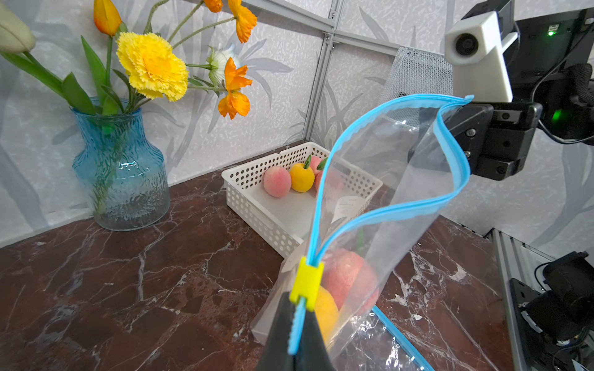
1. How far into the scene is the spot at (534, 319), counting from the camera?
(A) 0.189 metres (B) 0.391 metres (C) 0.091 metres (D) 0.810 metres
B
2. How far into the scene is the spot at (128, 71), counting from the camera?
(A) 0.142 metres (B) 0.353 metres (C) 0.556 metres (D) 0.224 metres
D
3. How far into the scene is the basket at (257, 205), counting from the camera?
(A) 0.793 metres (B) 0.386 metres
B
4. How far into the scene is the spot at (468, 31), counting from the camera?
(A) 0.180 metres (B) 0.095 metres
A
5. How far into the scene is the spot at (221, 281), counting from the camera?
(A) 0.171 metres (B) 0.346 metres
B
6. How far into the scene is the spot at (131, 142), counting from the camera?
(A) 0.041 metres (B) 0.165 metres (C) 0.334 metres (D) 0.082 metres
C
